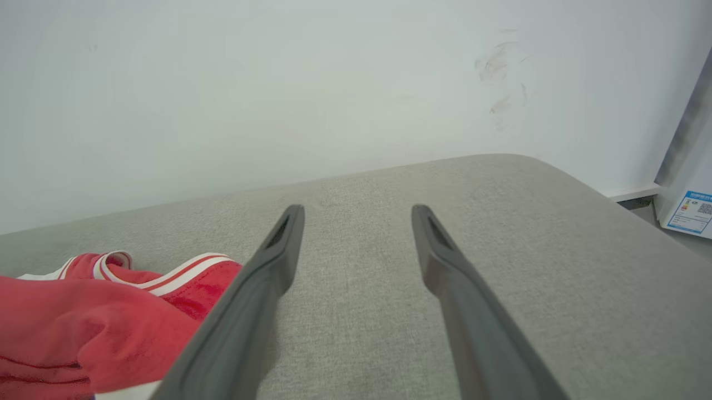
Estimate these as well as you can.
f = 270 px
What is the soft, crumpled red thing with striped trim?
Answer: A piece of clothing
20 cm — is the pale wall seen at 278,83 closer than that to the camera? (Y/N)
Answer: N.
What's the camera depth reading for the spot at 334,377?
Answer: 16.9 cm.
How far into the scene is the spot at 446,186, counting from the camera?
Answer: 35.0 cm.
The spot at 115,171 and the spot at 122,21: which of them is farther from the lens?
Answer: The spot at 115,171.
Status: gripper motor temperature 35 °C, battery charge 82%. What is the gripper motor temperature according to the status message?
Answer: The gripper motor temperature is 35 °C.
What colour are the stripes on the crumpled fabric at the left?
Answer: The stripes are white.
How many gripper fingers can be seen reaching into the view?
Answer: There are two gripper fingers.
